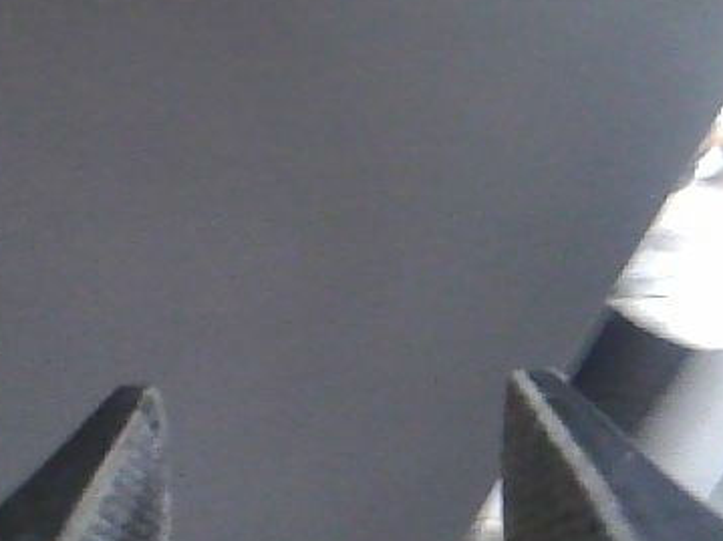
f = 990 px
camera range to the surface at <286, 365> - 14.7 in
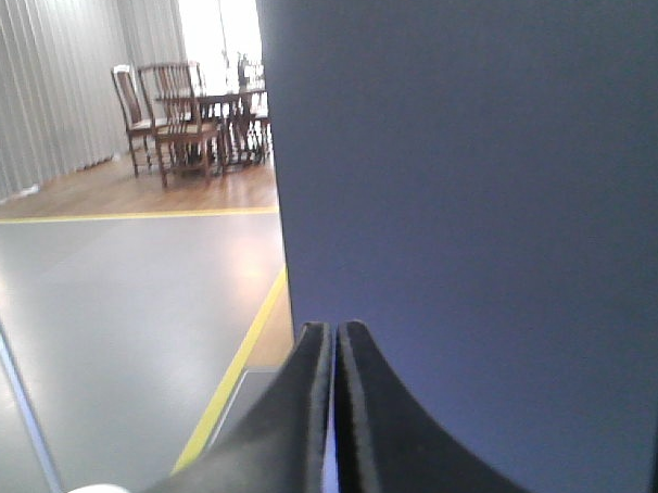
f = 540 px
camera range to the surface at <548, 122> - 18.1 in
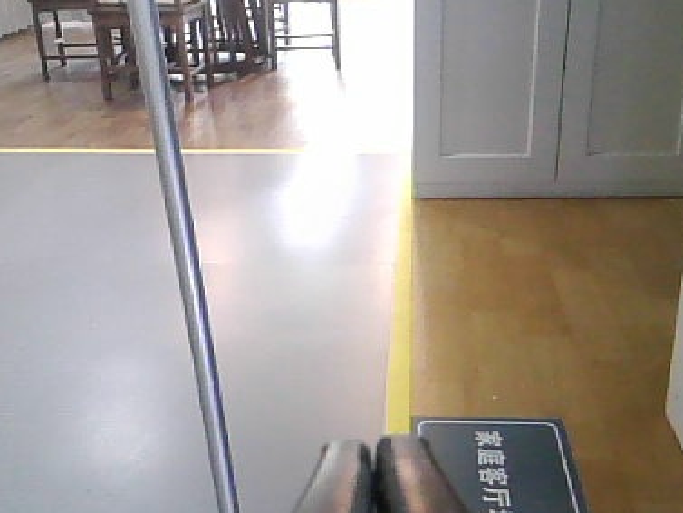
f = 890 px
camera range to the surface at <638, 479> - 61.8 in
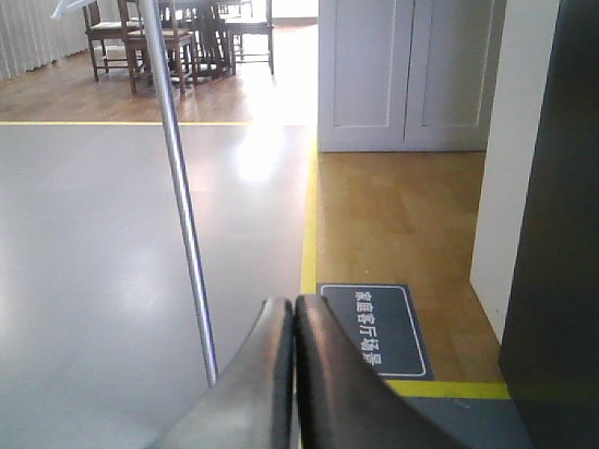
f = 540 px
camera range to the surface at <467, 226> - 84.7 in
